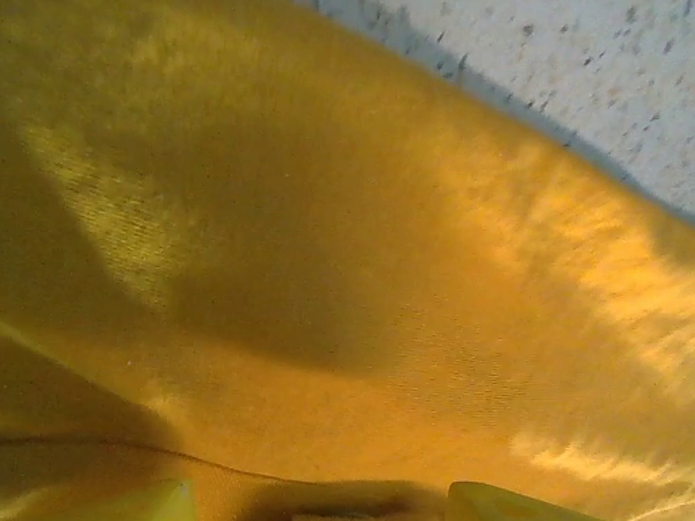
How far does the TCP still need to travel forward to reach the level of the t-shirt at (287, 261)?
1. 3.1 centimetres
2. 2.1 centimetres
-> 1. 3.1 centimetres
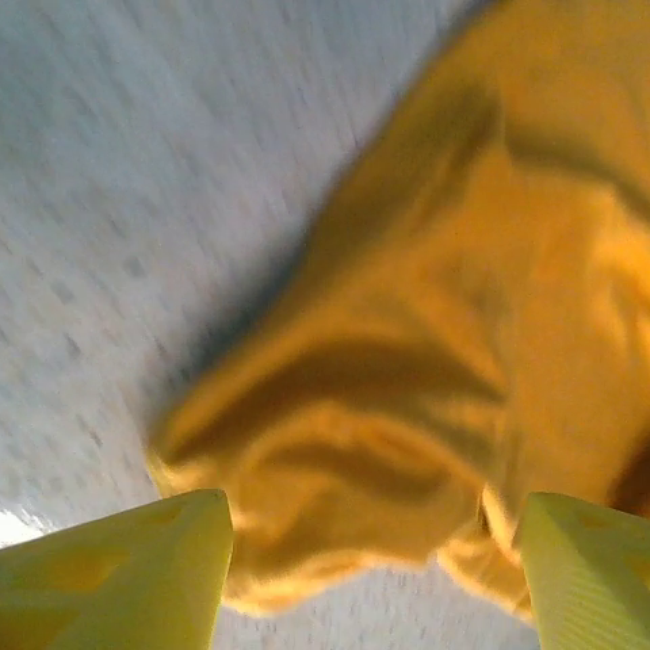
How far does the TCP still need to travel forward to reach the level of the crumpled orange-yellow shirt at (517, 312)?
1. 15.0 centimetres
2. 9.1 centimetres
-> 1. 15.0 centimetres
